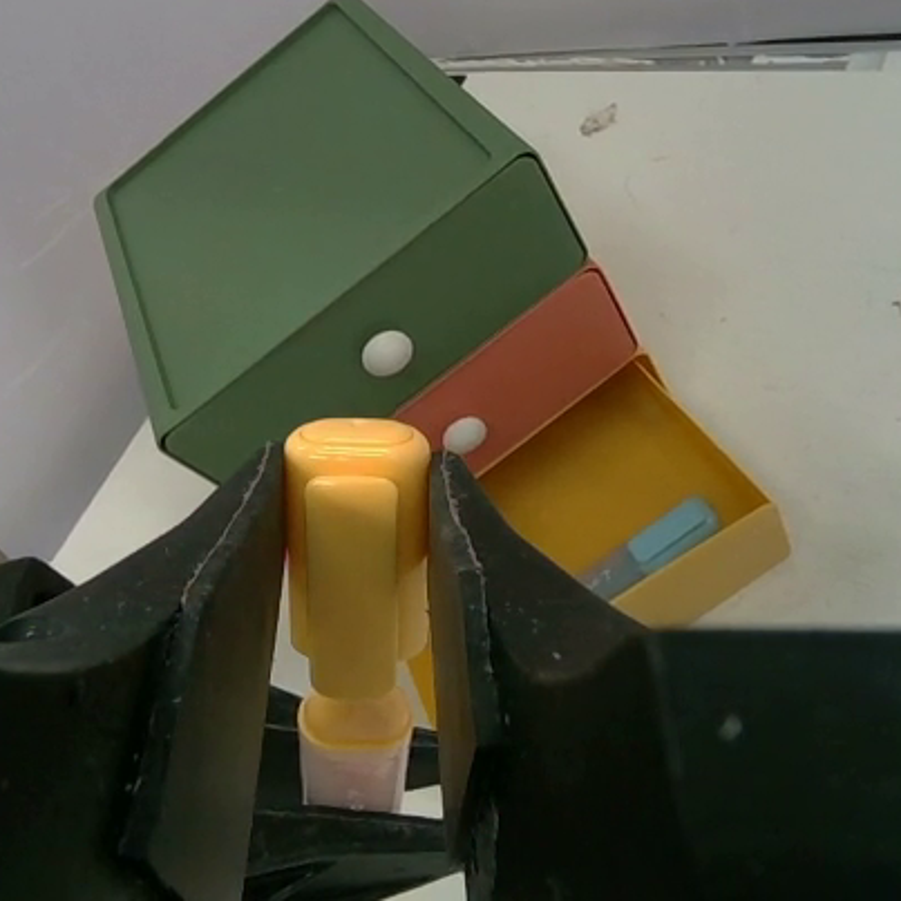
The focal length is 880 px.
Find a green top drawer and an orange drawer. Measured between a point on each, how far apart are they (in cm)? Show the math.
Green top drawer: pixel (298, 186), depth ≈ 39.7 cm
Orange drawer: pixel (571, 340), depth ≈ 40.0 cm
Offset across the image ≈ 14.2 cm
Depth offset = 40.0 − 39.7 = 0.3 cm
Distance = √(offset across the image² + depth offset²) = √(14.2² + 0.3²) = 14.2 cm
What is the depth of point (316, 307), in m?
0.338
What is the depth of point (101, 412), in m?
0.749
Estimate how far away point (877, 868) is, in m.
0.029
